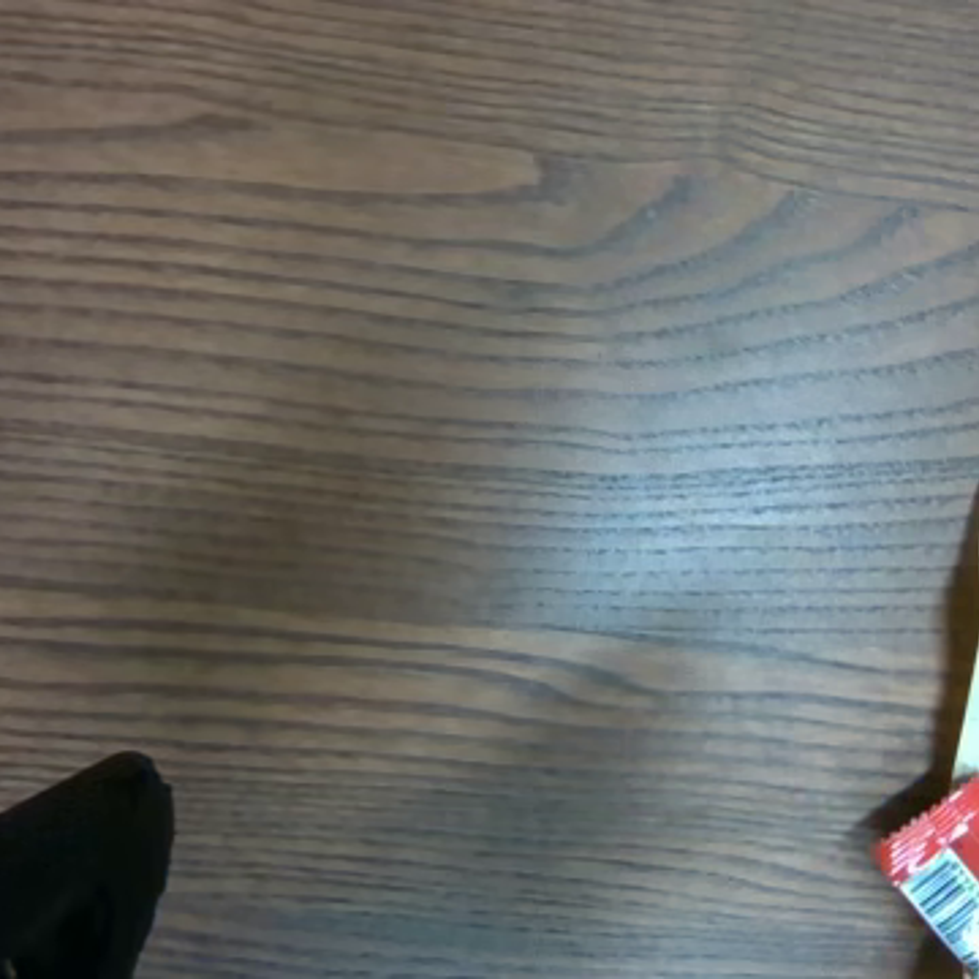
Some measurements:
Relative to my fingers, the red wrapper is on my right.
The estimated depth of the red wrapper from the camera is 211 millimetres.
